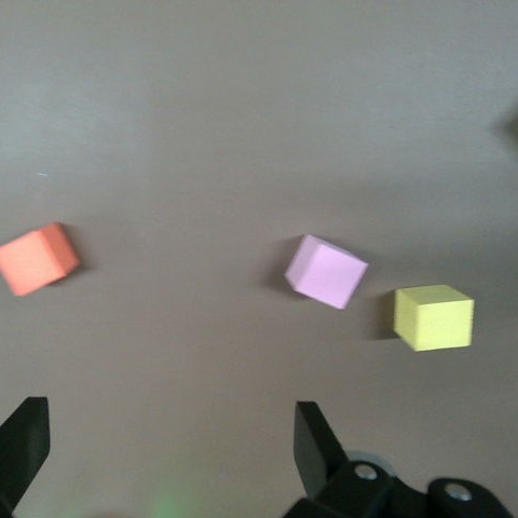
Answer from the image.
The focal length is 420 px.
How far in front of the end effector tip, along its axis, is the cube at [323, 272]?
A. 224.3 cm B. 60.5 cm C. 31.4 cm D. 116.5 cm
C
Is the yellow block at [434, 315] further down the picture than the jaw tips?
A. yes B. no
B
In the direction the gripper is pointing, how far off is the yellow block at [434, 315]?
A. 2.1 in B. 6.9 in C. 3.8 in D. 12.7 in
D
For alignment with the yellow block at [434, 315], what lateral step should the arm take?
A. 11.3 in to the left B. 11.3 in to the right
B
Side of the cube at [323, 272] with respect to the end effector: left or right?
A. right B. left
A
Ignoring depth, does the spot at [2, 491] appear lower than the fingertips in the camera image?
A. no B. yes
B
